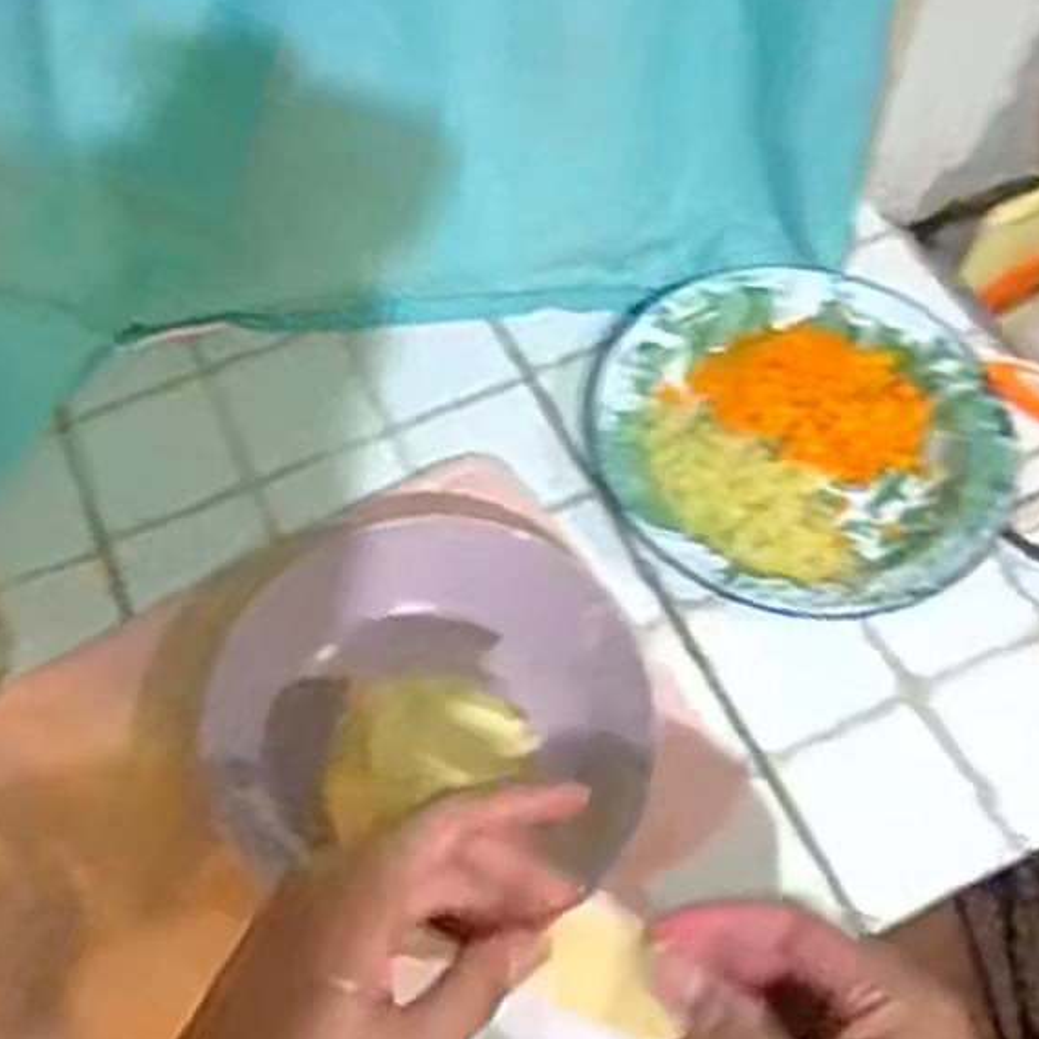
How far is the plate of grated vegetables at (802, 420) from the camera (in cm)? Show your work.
Edge pixels: (584, 442), (1017, 442)
True size ≈ 22.9 cm
Size in the image = 1017 - 584 = 433 px
Focal length ≈ 1330 px
Depth = focal length × true size / size in the image = 1330 × 22.9 / 433 = 70.3 cm
